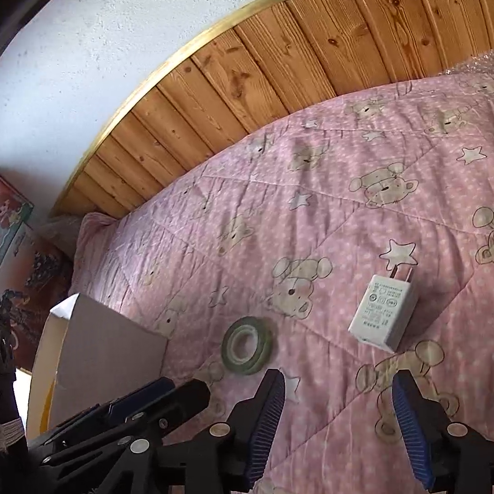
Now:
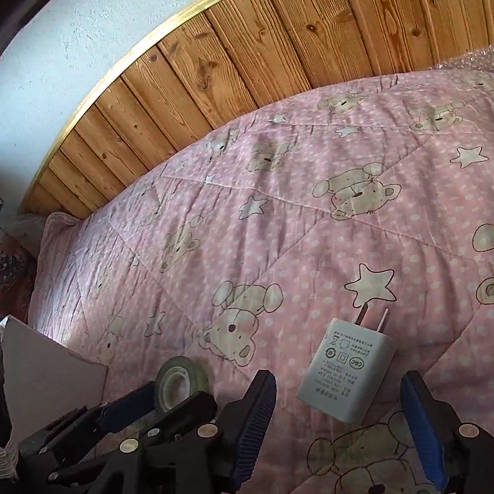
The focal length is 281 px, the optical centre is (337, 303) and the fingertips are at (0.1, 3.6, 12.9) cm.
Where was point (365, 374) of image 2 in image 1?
[398, 310]
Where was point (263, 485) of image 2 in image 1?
[318, 409]
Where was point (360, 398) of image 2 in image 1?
[395, 327]
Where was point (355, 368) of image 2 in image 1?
[391, 306]
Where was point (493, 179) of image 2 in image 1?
[489, 172]
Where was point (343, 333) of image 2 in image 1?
[381, 284]
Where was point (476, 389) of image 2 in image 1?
[478, 323]
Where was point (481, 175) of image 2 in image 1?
[480, 170]
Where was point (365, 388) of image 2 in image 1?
[398, 320]
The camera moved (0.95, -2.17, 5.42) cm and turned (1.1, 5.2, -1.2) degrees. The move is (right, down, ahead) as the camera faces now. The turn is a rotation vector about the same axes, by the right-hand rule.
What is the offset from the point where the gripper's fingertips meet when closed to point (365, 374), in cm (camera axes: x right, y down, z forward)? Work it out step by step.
In image 1: (398, 310)
Lens distortion: small
Without the rotation = (398, 310) rotated by (-1.1, -5.2, 1.2) degrees = (372, 316)
Disparity in y = 316 - 374 = -58 px
Pixels from centre = 316 - 303 = 13 px
Depth = (focal length * move down - pixels from centre * move ahead) / disparity = (281 * (-2.17) - 13 * 5.42) / (-58) = (-609.77 - 70.46) / (-58) = -680.23 / (-58) = 11.7 cm
Right of the camera = (x - centre x) * depth / focal length = (365 - 337) * 11.7 / 281 = 1.2 cm
Down from the camera = (y - centre y) * depth / focal length = (374 - 303) * 11.7 / 281 = 3.0 cm
Offset = (right, down, depth) - fingertips = (1.2, 3.0, 11.7) - (0.1, 3.6, 12.9) = (1.1, -0.6, -1.2) cm
Between the fingers? yes
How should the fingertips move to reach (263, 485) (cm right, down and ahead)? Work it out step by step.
In image 1: (318, 409)
Lens distortion: too large to triangulate
Estimated depth: about 11.8 cm
Right of the camera: about -3.8 cm
Down from the camera: about 9.3 cm
Offset = (right, down, depth) - fingertips = (-3.8, 9.3, 11.8) - (0.1, 3.6, 12.9) = (-3.9, 5.7, -1.1) cm
Between the fingers? no
